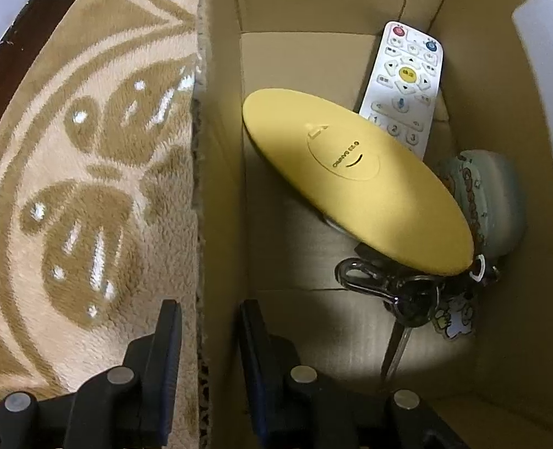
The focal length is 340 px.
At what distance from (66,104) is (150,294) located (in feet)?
0.533

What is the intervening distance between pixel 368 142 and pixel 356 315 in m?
0.087

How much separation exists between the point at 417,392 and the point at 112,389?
163mm

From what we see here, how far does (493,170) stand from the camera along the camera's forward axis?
134mm

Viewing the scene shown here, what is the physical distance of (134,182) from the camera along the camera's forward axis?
19.3cm

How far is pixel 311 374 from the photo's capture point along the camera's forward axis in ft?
0.263

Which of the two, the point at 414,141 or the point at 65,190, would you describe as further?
the point at 65,190

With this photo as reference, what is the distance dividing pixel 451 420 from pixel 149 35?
0.326 metres

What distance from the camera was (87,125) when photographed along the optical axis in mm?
205

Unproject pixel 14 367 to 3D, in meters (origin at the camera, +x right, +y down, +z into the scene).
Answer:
(-0.174, 0.101, 0.165)

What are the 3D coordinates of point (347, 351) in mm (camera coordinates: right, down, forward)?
(39, 65, 166)

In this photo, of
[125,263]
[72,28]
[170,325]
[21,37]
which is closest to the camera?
[170,325]

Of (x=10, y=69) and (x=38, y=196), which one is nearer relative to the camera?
(x=38, y=196)

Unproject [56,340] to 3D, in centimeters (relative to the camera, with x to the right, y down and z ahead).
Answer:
(-13.4, 7.5, 17.1)

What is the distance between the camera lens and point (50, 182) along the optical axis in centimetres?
19.5

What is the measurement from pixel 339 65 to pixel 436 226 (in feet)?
0.399

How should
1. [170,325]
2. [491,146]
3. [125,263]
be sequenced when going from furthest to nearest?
[125,263], [491,146], [170,325]

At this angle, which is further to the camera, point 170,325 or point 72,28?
point 72,28

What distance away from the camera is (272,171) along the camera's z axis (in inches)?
7.27

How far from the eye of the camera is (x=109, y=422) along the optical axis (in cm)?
5.5

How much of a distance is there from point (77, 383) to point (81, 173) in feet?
0.454

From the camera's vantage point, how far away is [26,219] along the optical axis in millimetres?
189

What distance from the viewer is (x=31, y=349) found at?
0.555 feet
